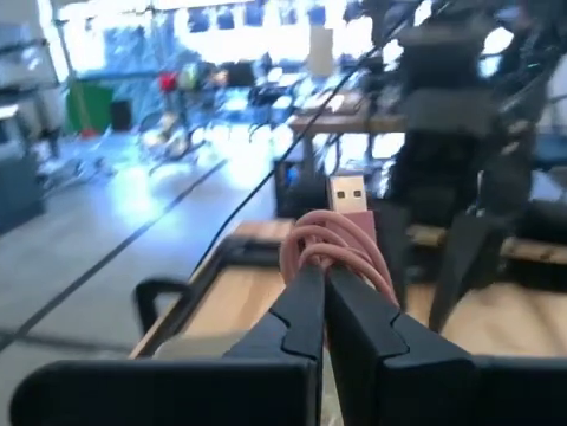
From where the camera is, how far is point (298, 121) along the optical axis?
1.88m

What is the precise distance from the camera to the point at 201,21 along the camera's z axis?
4391mm

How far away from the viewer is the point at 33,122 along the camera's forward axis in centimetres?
403.4

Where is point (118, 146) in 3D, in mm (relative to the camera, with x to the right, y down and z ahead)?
(-2046, -829, 4780)

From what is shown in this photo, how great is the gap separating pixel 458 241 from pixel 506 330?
0.34 meters

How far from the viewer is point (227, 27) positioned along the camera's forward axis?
4352 mm

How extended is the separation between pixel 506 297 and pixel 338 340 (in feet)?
1.82

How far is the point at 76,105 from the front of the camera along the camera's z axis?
487.9 centimetres

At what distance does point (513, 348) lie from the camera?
45.4cm

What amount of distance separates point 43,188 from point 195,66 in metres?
1.97

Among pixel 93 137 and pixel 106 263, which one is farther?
pixel 93 137

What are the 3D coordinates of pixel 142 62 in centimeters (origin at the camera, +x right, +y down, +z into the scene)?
(-172.2, -184.0, 469.4)

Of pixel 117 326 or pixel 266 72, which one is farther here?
pixel 266 72

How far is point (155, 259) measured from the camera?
250.0 cm

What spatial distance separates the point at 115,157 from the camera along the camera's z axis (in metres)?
4.46

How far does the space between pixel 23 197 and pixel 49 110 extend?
1.47 meters

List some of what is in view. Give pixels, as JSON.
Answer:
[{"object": "metal USB plug", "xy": [350, 191]}]

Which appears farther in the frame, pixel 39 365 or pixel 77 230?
pixel 77 230
